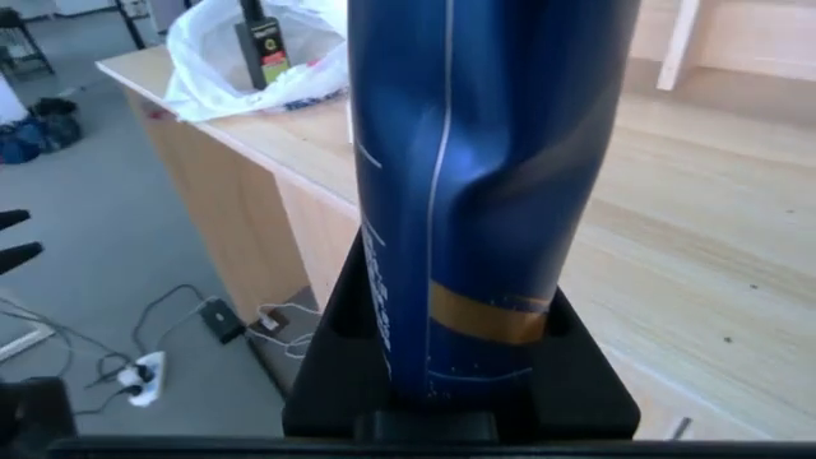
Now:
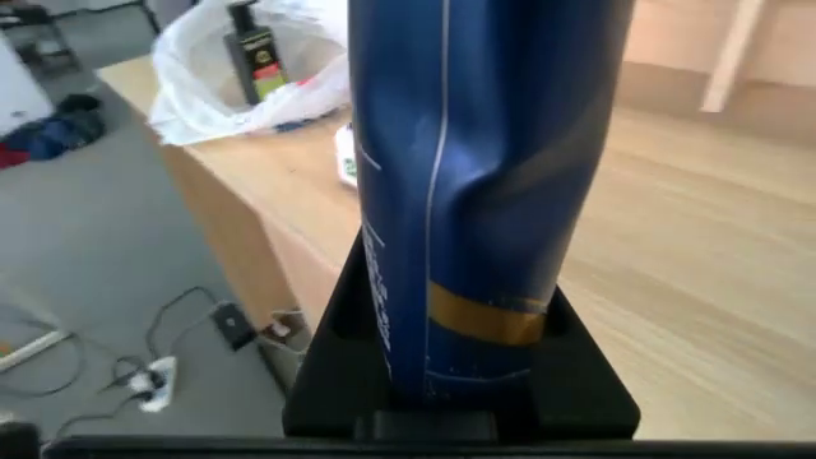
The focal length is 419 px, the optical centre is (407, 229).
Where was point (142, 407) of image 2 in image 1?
[130, 401]
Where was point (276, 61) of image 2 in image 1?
[281, 50]
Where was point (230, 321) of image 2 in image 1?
[218, 317]
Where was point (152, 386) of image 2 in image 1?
[140, 381]
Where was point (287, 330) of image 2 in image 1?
[276, 324]
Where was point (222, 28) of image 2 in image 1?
[233, 17]
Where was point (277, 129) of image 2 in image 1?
[286, 107]
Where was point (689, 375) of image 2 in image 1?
[646, 269]
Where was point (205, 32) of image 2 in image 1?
[217, 21]
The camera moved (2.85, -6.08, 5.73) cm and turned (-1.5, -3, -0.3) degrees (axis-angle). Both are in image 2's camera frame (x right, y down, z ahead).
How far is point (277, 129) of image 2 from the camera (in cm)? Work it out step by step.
In image 1: (286, 107)
Lens distortion: small
Corrected for the turn = (286, 107) rotated by (1.5, 3, 0.3) degrees = (309, 96)
Disparity in y = 96 − 129 = -33 px
Pixels from centre = 96 − 229 = -133 px
Depth = (focal length × move down − pixels from centre × move ahead) ÷ disparity = (419 × (-6.08) − (-133) × 5.73) ÷ (-33) = (-2547.52 − (-762.09)) ÷ (-33) = -1785.43 ÷ (-33) = 54.1 cm
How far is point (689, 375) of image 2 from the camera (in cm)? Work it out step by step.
In image 1: (646, 269)
Lens distortion: small
Corrected for the turn = (646, 269) rotated by (1.5, 3, 0.3) degrees = (675, 260)
Disparity in y = 260 − 375 = -115 px
Pixels from centre = 260 − 229 = 31 px
Depth = (focal length × move down − pixels from centre × move ahead) ÷ disparity = (419 × (-6.08) − 31 × 5.73) ÷ (-115) = (-2547.52 − 177.63) ÷ (-115) = -2725.15 ÷ (-115) = 23.7 cm
